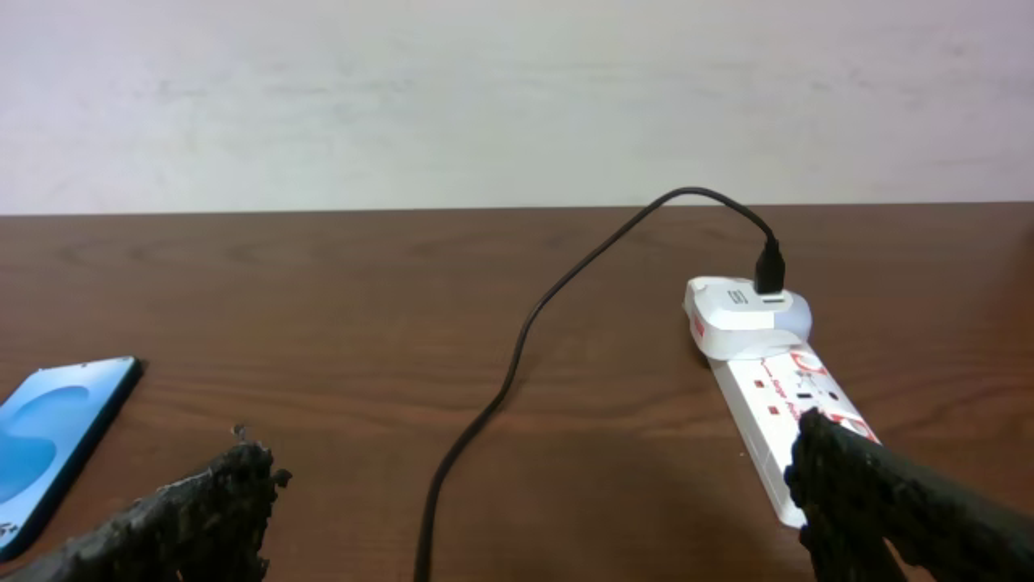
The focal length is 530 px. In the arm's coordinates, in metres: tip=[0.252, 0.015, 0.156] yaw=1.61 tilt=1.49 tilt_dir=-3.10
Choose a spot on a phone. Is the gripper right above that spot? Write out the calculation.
Phone: pixel (58, 411)
Going straight down, the gripper lands: below the picture
Offset right in the picture ≈ -0.299 m
Offset up in the picture ≈ 0.187 m
Picture right, in the arm's axes = (cos(yaw), sin(yaw)) = (cos(1.61), sin(1.61)) = (-0.039, 0.999)
Picture up, in the arm's axes = (-sin(yaw), cos(yaw)) = (-0.999, -0.039)
Move = offset right × picture right + offset up × picture up = -0.299 × (-0.039, 0.999) + 0.187 × (-0.999, -0.039) = (-0.175, -0.306) m
Goal = tip + move = (0.252, 0.015) + (-0.175, -0.306) = (0.077, -0.291) m
Length of the move = √((-0.175)² + (-0.306)²) = 0.353 m
Lined up (within 0.02 m)? 0.353 ≥ 0.02, so no
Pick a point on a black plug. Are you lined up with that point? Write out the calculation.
Black plug: pixel (769, 272)
Going straight down, the gripper lands: below the picture
Offset right in the picture ≈ 0.159 m
Offset up in the picture ≈ 0.226 m
Picture right, in the arm's axes = (cos(yaw), sin(yaw)) = (cos(1.61), sin(1.61)) = (-0.039, 0.999)
Picture up, in the arm's axes = (-sin(yaw), cos(yaw)) = (-0.999, -0.039)
Move = offset right × picture right + offset up × picture up = 0.159 × (-0.039, 0.999) + 0.226 × (-0.999, -0.039) = (-0.232, 0.150) m
Goal = tip + move = (0.252, 0.015) + (-0.232, 0.150) = (0.020, 0.165) m
Length of the move = √((-0.232)² + 0.150²) = 0.276 m
Lined up (within 0.02 m)? 0.276 ≥ 0.02, so no
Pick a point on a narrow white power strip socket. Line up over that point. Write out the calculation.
Narrow white power strip socket: pixel (777, 382)
Going straight down, the gripper lands: below the picture
Offset right in the picture ≈ 0.155 m
Offset up in the picture ≈ 0.180 m
Picture right, in the arm's axes = (cos(yaw), sin(yaw)) = (cos(1.61), sin(1.61)) = (-0.039, 0.999)
Picture up, in the arm's axes = (-sin(yaw), cos(yaw)) = (-0.999, -0.039)
Move = offset right × picture right + offset up × picture up = 0.155 × (-0.039, 0.999) + 0.180 × (-0.999, -0.039) = (-0.186, 0.148) m
Goal = tip + move = (0.252, 0.015) + (-0.186, 0.148) = (0.066, 0.163) m
Length of the move = √((-0.186)² + 0.148²) = 0.238 m
Lined up already (within 0.02 m)? 0.238 ≥ 0.02, so no
